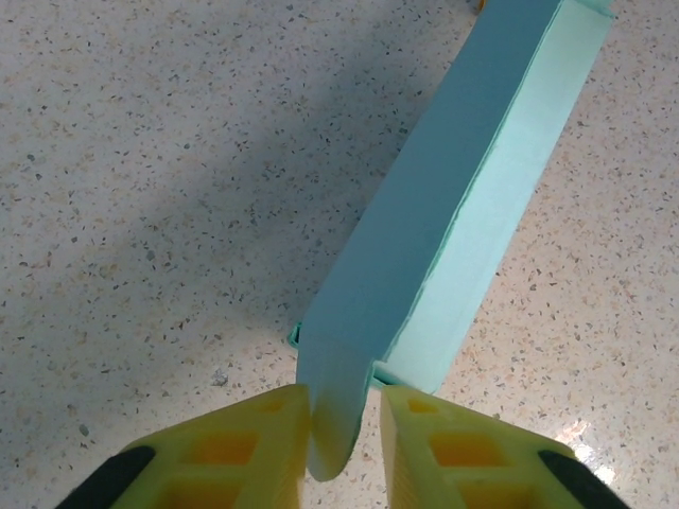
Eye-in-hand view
the surface at (42, 480) distance from viewpoint: 181 mm
the surface at (455, 407) depth from viewpoint: 77 mm
the surface at (337, 179) z-depth: 228 mm
the surface at (307, 95) camera range: 239 mm
